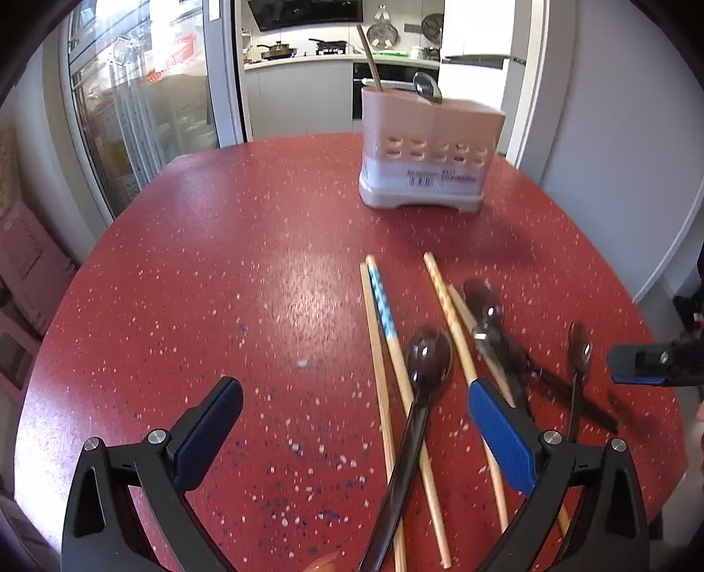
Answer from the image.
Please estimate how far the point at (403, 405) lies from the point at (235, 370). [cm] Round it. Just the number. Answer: 11
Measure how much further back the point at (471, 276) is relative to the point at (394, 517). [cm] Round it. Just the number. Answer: 12
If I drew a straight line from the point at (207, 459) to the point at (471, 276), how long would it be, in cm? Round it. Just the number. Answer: 23
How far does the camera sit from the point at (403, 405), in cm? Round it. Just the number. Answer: 16
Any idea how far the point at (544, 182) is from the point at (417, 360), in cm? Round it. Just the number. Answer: 58
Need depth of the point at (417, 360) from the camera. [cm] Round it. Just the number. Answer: 17
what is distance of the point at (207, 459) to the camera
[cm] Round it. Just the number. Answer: 7
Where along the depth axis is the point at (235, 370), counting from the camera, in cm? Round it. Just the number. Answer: 17
